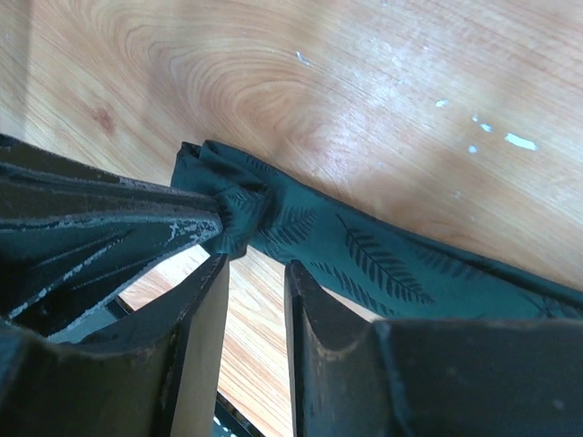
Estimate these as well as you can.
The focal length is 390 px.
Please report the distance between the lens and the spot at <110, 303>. 27.0 cm.
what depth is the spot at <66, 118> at 22.9 cm.
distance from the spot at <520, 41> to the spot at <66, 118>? 23.3 cm.
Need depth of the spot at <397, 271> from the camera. 14.5 cm.
